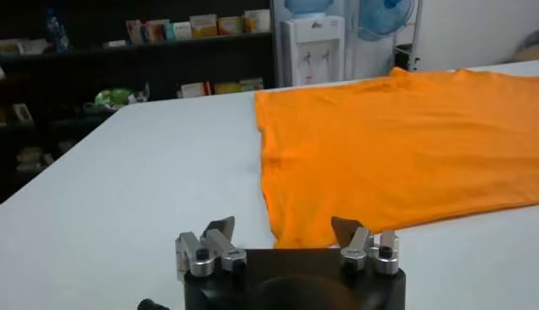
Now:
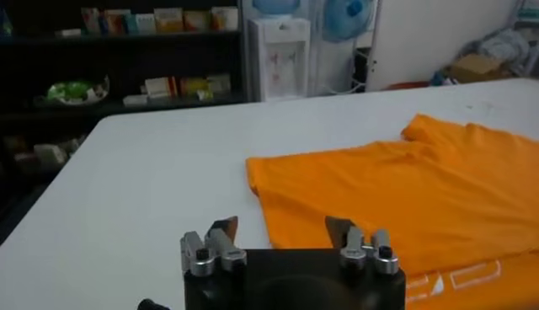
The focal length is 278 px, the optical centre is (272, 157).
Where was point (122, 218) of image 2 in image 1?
[115, 192]
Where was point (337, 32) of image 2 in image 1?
[374, 27]
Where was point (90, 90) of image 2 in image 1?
[131, 96]
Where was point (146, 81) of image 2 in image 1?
[182, 86]
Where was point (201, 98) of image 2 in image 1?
hidden
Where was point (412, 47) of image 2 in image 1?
[461, 42]
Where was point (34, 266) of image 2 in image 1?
[16, 234]
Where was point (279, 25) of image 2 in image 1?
[311, 24]
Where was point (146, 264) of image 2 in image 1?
[126, 237]
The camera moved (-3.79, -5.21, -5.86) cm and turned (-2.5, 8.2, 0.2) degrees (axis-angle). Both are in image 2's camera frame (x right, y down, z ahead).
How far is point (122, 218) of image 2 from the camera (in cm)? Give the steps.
Match in image 1: (115, 192)
Lens distortion: small
Without the rotation = (115, 192) rotated by (2.5, -8.2, -0.2) degrees = (59, 183)
Shift in x = 59 - 122 = -63 px
Pixels from centre = 59 - 272 = -213 px
Depth = (focal length × move right - pixels from centre × move ahead) / shift = (278 × (-3.79) - (-213) × (-5.86)) / (-63) = (-1053.62 - 1248.18) / (-63) = -2301.8 / (-63) = 36.5 cm
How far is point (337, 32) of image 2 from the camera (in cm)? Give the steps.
Match in image 1: (374, 27)
Lens distortion: small
Without the rotation = (374, 27) rotated by (2.5, -8.2, -0.2) degrees = (332, 17)
Shift in y = 17 - 32 = -15 px
Pixels from centre = 17 - 157 = -140 px
Depth = (focal length × move down - pixels from centre × move ahead) / shift = (278 × (-5.21) - (-140) × (-5.86)) / (-15) = (-1448.38 - 820.4) / (-15) = -2268.78 / (-15) = 151.3 cm
